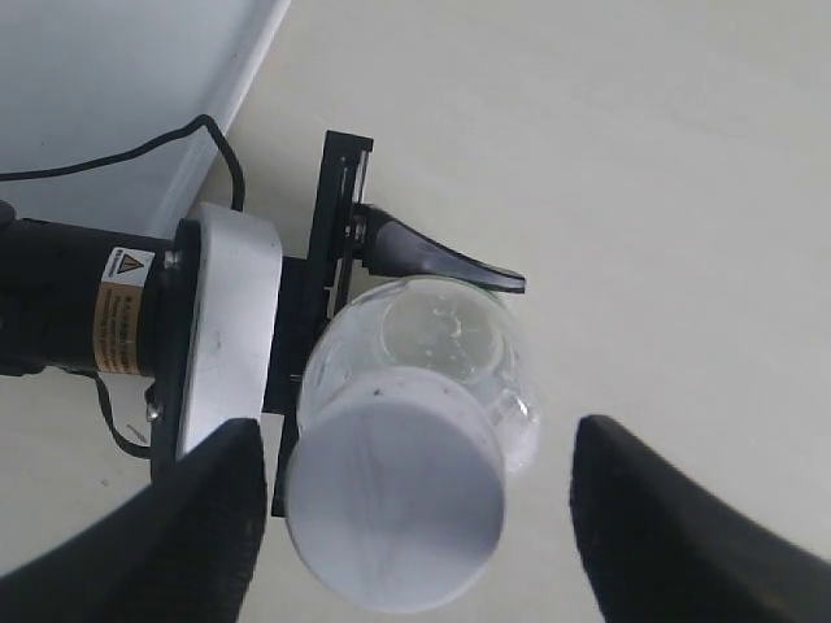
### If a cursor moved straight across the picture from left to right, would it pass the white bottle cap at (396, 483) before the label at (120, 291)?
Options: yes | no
no

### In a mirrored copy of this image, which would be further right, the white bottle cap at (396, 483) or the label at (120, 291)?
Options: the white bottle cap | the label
the label

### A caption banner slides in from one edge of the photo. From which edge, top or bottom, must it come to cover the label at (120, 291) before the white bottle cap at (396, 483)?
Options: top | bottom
top

